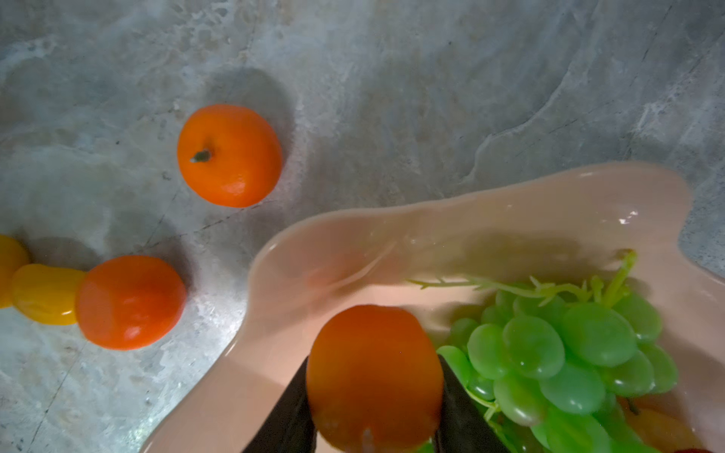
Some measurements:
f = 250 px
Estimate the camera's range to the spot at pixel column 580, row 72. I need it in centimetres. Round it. 12 cm.
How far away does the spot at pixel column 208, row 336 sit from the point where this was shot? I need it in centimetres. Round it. 15 cm.
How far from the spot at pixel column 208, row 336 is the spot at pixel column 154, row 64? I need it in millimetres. 138 mm.
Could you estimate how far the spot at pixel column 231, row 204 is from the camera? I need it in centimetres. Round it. 11 cm.
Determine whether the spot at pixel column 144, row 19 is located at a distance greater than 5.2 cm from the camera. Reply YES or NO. YES.
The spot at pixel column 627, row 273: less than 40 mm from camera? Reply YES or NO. NO.
